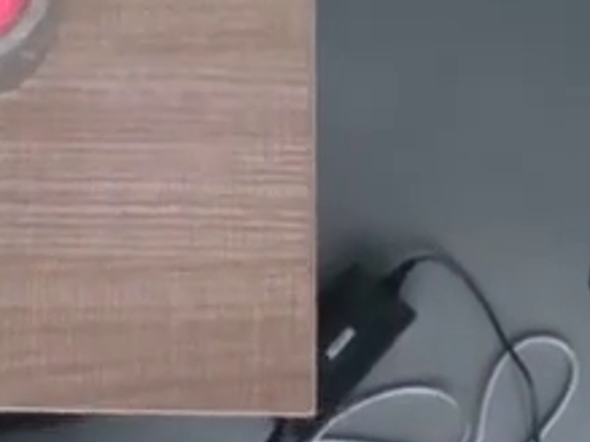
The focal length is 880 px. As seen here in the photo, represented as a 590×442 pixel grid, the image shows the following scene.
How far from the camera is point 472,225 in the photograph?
1.134 m

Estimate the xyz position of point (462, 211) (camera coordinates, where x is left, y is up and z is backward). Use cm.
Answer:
(-20.2, 0.9, -113.7)

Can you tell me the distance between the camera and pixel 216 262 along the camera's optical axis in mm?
338

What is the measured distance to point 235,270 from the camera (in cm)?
33.9

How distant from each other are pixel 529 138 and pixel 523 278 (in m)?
0.179

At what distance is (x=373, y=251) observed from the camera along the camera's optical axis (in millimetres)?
1113

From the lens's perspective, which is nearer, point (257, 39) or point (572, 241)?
point (257, 39)

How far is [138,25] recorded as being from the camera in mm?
356

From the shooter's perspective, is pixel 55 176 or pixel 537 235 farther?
pixel 537 235

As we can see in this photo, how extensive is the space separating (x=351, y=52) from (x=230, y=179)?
86.0 centimetres

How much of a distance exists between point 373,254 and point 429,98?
0.217 m

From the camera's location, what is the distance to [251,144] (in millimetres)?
351

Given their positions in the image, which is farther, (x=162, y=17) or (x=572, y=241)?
(x=572, y=241)

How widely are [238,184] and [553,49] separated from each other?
94.3cm

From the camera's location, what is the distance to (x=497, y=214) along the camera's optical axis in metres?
1.141

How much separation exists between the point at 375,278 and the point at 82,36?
0.779m

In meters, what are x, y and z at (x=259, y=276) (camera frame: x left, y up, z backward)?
(0.014, -0.021, -0.339)

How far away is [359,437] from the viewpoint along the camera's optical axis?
106.5cm

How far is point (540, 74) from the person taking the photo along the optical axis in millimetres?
1190

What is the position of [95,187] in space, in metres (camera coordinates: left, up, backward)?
(0.078, 0.013, -0.339)

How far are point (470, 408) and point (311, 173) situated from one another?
0.800 metres
